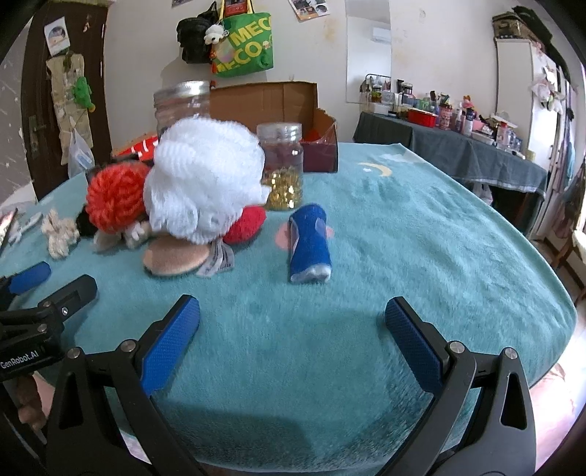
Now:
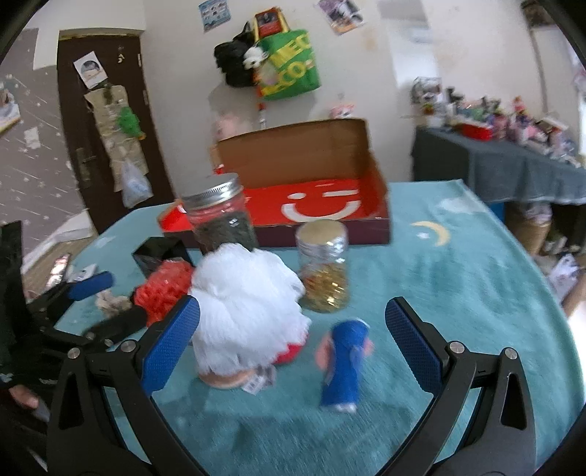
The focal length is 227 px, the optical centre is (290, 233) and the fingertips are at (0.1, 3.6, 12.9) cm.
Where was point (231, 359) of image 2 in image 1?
[191, 210]
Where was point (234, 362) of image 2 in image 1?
[193, 217]
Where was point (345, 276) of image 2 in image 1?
[299, 181]
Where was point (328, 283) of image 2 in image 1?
[284, 185]
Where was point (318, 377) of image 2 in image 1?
[281, 254]
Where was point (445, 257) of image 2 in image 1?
[390, 182]
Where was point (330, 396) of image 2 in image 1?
[300, 262]
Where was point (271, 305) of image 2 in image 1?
[238, 150]
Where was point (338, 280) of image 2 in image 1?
[293, 183]
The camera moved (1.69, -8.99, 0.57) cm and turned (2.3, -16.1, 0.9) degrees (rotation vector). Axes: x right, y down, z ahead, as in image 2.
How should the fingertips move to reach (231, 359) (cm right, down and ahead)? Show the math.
Match in image 1: (191, 210)
Lens distortion: too large to triangulate
Depth by eye ≈ 12.3 cm
Right of the camera ≈ -3.7 cm
Down from the camera ≈ 7.8 cm
Offset = (right, down, depth) - fingertips = (-3.7, 7.8, 12.3) - (0.1, 3.6, 12.9) = (-3.8, 4.2, -0.6) cm
Would closing now pinch that exact spot? no
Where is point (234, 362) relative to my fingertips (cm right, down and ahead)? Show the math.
Match in image 1: (193, 217)
Lens distortion: too large to triangulate
Depth by eye ≈ 12.4 cm
Right of the camera ≈ -3.6 cm
Down from the camera ≈ 8.2 cm
Offset = (right, down, depth) - fingertips = (-3.6, 8.2, 12.4) - (0.1, 3.6, 12.9) = (-3.7, 4.6, -0.5) cm
Would closing now pinch that exact spot? no
